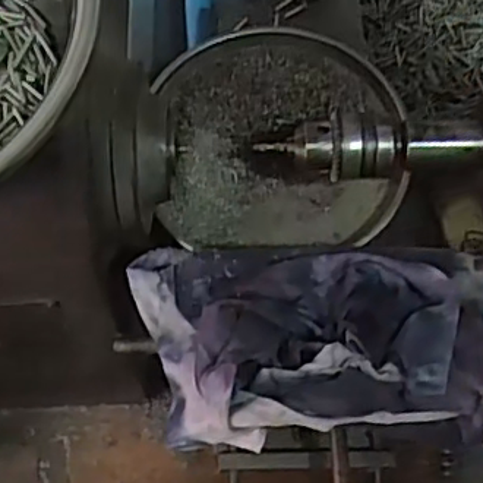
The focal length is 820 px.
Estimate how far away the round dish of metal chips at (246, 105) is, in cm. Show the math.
Edge pixels: (152, 92), (396, 92)
True span ≈ 13.7 cm
Apparent span = 396 − 152 = 244 px
Distance from the camera = focal length × true span / apparent span = 820 × 13.7 / 244 = 46.0 cm
